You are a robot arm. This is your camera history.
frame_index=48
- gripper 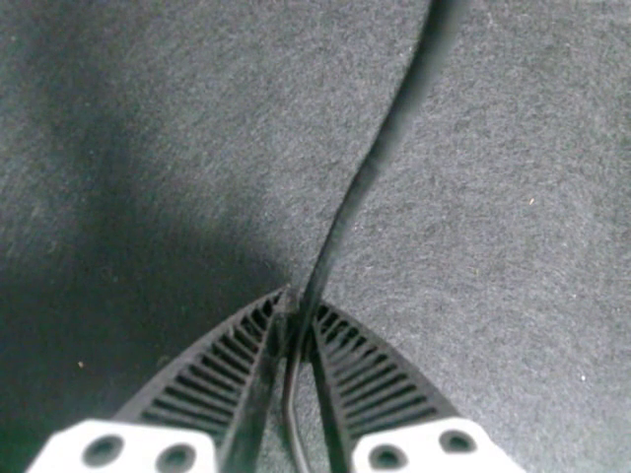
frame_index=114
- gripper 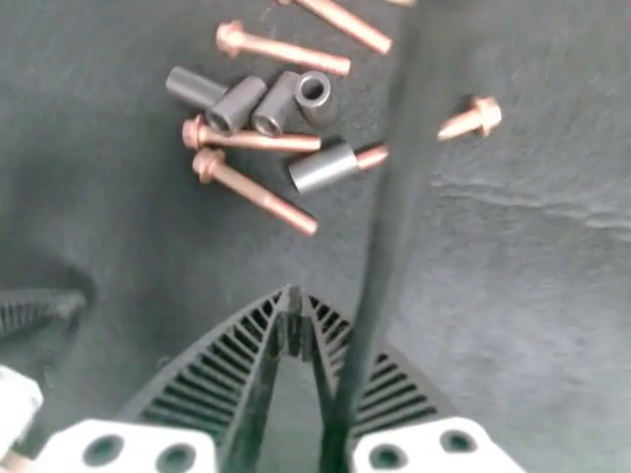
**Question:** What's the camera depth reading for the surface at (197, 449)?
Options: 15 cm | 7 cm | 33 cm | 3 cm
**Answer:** 7 cm

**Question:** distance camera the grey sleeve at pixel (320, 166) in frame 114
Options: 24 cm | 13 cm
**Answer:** 24 cm

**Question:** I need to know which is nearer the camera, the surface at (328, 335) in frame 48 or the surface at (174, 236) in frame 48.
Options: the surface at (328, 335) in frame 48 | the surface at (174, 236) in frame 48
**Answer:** the surface at (328, 335) in frame 48

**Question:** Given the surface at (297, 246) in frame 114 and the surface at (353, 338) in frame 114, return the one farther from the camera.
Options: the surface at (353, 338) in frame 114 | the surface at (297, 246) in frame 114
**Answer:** the surface at (297, 246) in frame 114

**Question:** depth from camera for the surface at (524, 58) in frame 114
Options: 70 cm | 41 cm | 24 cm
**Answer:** 24 cm

